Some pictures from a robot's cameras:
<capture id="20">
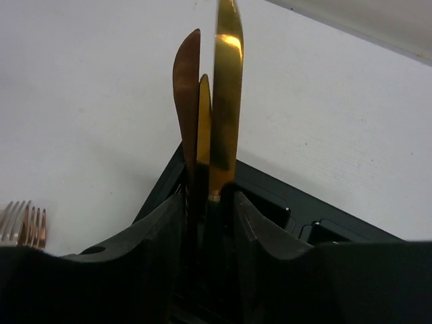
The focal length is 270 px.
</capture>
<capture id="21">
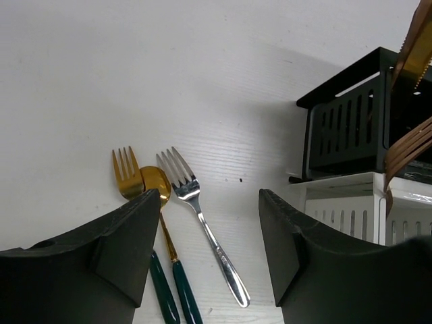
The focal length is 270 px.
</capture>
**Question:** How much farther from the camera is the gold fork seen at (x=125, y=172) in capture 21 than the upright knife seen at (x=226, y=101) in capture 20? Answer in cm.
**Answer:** 15

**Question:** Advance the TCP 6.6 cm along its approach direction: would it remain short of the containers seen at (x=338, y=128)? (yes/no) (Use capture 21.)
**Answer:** Yes

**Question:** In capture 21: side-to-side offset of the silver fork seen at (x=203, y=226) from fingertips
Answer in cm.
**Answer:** left: 1

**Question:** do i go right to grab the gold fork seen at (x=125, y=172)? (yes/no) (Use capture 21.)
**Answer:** No

